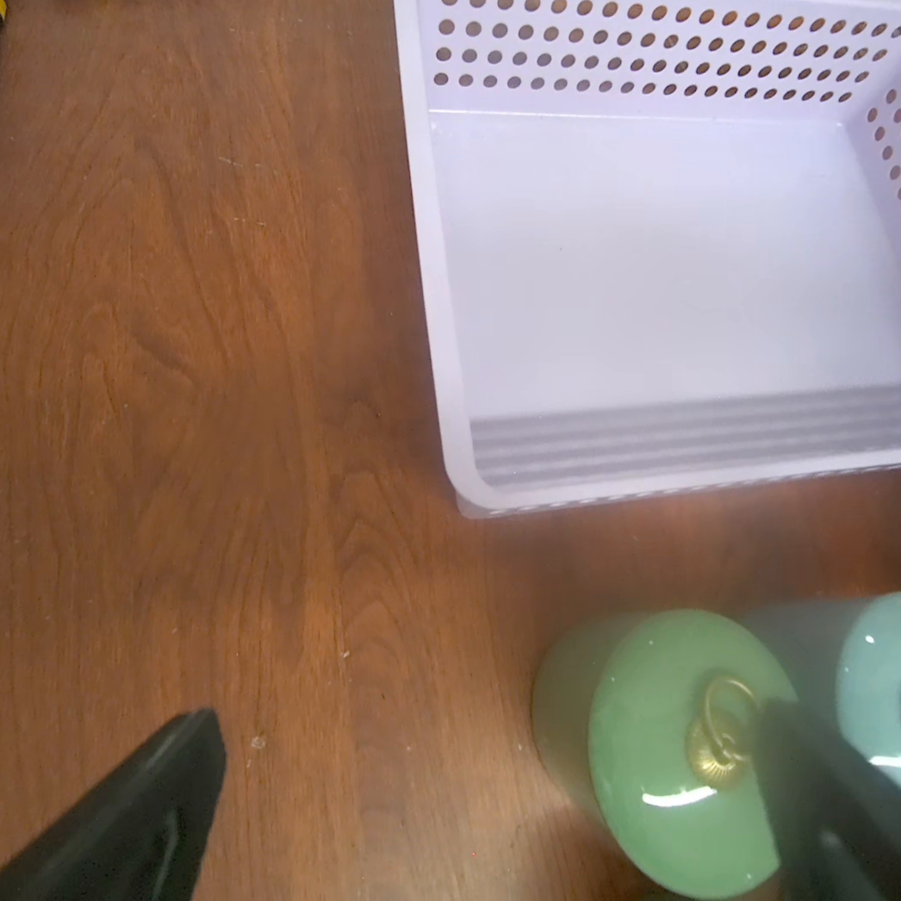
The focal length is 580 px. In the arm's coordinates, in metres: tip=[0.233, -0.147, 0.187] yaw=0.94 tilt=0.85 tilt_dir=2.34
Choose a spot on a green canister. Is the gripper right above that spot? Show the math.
Green canister: at (653, 687)
Where the gripper would land: (418, 668)
Offset right in the picture ≈ 0.068 m
Offset up in the picture ≈ -0.002 m
Picture right, in the arm's axes = (cos(yaw), sin(yaw)) = (cos(0.94), sin(0.94)) = (0.590, 0.808)
Picture up, in the arm's axes = (-sin(yaw), cos(yaw)) = (-0.808, 0.590)
Move = offset right × picture right + offset up × picture up = 0.068 × (0.590, 0.808) + (-0.002) × (-0.808, 0.590) = (0.042, 0.054) m
New position = tip + move = (0.233, -0.147) + (0.042, 0.054) = (0.275, -0.093) m
Distance to move = √(0.042² + 0.054²) = 0.068 m
Lined up (within 0.02 m)? 0.068 ≥ 0.02, so no
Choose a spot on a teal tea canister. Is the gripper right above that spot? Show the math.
Teal tea canister: at (899, 669)
Where the gripper would land: (418, 668)
Offset right in the picture ≈ 0.161 m
Offset up in the picture ≈ 0.001 m
Picture right, in the arm's axes = (cos(yaw), sin(yaw)) = (cos(0.94), sin(0.94)) = (0.590, 0.808)
Picture up, in the arm's axes = (-sin(yaw), cos(yaw)) = (-0.808, 0.590)
Move = offset right × picture right + offset up × picture up = 0.161 × (0.590, 0.808) + 0.001 × (-0.808, 0.590) = (0.094, 0.131) m
New position = tip + move = (0.233, -0.147) + (0.094, 0.131) = (0.327, -0.016) m
Distance to move = √(0.094² + 0.131²) = 0.161 m
Lined up (within 0.02 m)? 0.161 ≥ 0.02, so no
